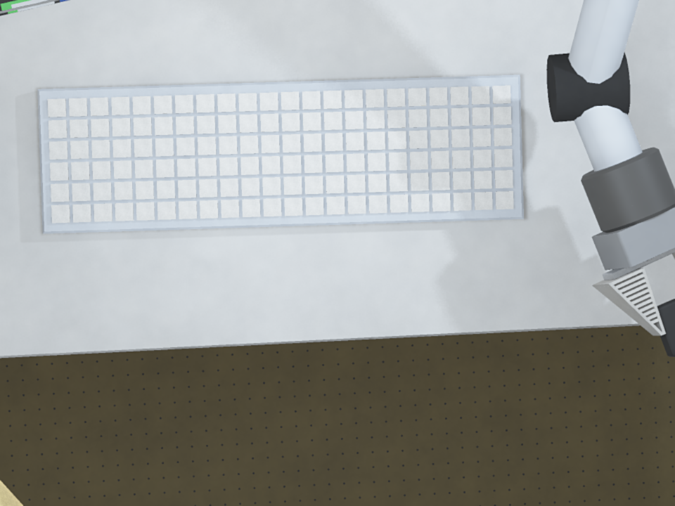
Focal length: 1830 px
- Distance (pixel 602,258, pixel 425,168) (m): 0.18
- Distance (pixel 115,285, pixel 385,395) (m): 0.88
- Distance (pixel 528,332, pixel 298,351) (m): 0.31
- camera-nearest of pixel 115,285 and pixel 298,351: pixel 115,285
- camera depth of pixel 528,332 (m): 2.48
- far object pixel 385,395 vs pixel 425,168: pixel 385,395
